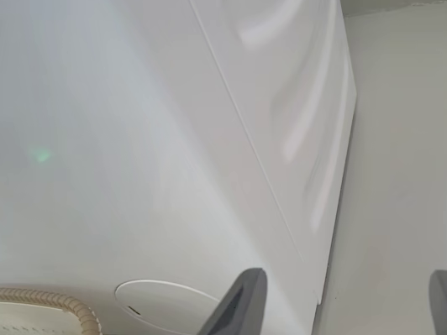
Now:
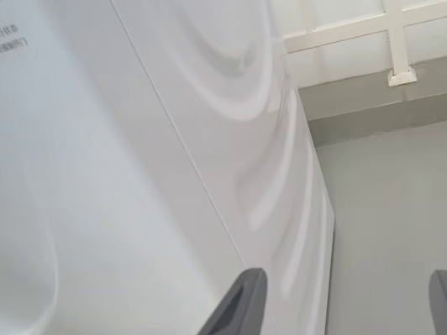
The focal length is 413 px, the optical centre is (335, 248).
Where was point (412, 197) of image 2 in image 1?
out of view
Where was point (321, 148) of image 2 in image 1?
[349, 18]
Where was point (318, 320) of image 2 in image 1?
[328, 205]
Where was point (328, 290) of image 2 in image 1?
[343, 178]
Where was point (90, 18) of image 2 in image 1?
out of view
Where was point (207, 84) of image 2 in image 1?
out of view
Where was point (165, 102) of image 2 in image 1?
out of view
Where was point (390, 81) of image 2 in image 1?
out of view
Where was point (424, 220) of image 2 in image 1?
out of view
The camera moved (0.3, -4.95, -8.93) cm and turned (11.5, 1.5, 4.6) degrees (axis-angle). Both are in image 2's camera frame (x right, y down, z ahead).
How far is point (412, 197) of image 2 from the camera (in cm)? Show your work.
Match in image 1: out of view, so can't triangulate
Depth ≈ 79.3 cm
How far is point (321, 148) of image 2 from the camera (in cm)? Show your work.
Match in image 1: (349, 18)
Lens distortion: small
With the camera's turn undone = (349, 18) rotated by (-11.5, -1.5, -4.6) degrees = (324, 117)
Parallax in y = 117 - 148 = -31 px
Pixels from centre = 117 - 248 = -131 px
Depth = (focal length * move down - pixels from centre * move ahead) / parallax = (413 * (-4.95) - (-131) * (-8.93)) / (-31) = (-2044.35 - 1169.83) / (-31) = -3214.18 / (-31) = 103.7 cm
